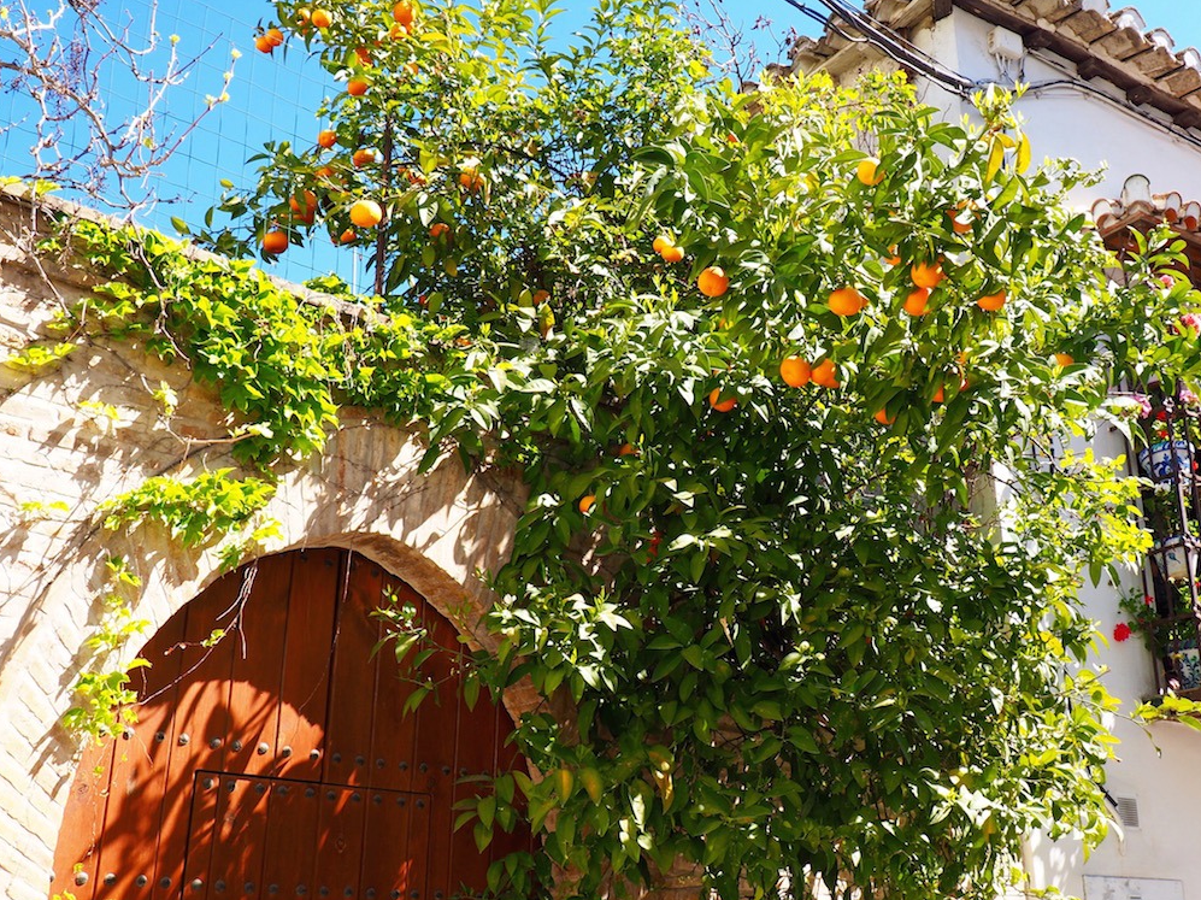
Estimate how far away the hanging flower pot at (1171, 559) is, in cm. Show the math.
Edge pixels: (1173, 536), (1173, 581)
Real size ≈ 21.5 cm
Size in pixels = 581 − 536 = 45 px
Focal length ≈ 1270 px
Distance from the camera = focal length × real size ÷ size in pixels = 1270 × 21.5 ÷ 45 = 606.8 cm
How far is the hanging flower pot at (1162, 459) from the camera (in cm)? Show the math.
Edge pixels: (1138, 459), (1192, 459)
Real size ≈ 26.8 cm
Size in pixels = 1192 − 1138 = 54 px
Distance from the camera = focal length × real size ÷ size in pixels = 1270 × 26.8 ÷ 54 = 630.3 cm
